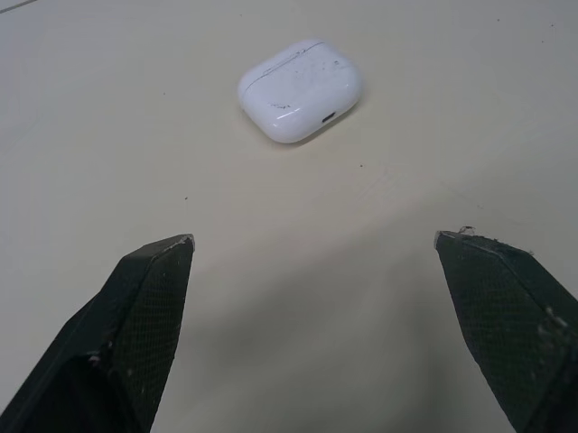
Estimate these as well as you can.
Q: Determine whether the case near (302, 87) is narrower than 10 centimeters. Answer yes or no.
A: yes
